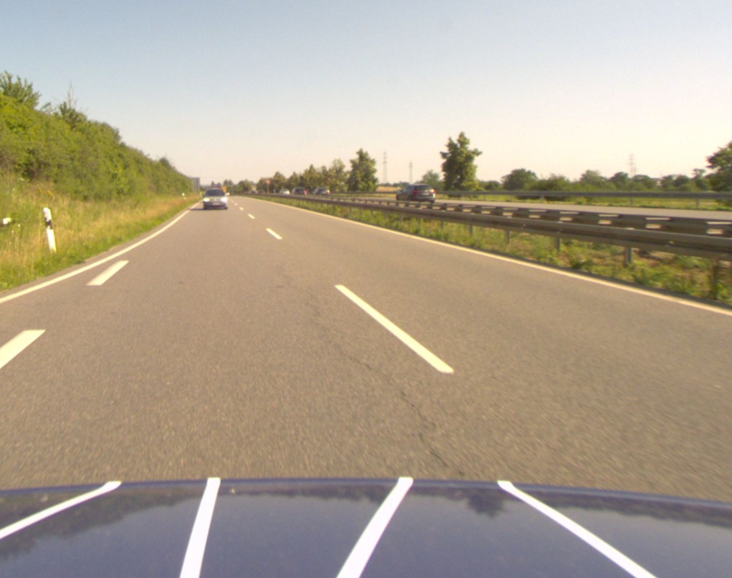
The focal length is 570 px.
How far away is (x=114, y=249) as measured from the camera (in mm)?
14421

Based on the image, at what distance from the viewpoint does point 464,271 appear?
1155 cm

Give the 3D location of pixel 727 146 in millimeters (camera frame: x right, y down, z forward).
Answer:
(17126, -7441, 33236)

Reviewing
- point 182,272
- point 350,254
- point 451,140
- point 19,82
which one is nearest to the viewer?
point 182,272

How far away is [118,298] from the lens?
823 centimetres

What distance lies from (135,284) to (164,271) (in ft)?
4.85

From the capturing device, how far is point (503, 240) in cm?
1632

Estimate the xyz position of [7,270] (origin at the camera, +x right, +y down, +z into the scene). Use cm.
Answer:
(-658, -21, 925)

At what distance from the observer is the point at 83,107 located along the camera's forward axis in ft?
111

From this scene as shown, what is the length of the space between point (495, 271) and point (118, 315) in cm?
717

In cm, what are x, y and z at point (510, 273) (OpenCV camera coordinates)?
(241, -36, 1148)

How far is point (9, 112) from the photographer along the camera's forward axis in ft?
68.6

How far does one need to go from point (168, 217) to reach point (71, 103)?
558 inches

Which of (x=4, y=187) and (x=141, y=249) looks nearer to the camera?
(x=141, y=249)

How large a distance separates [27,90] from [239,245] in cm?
1958

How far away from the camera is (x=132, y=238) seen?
1672 centimetres

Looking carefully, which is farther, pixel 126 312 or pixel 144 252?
pixel 144 252

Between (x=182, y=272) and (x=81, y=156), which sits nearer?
(x=182, y=272)

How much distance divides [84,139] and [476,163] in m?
44.3

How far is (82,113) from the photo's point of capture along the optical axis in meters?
33.3

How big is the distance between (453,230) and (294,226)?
21.3 ft

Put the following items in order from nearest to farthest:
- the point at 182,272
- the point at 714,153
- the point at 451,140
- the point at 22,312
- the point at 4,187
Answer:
1. the point at 22,312
2. the point at 182,272
3. the point at 4,187
4. the point at 714,153
5. the point at 451,140

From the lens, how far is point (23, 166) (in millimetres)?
21838
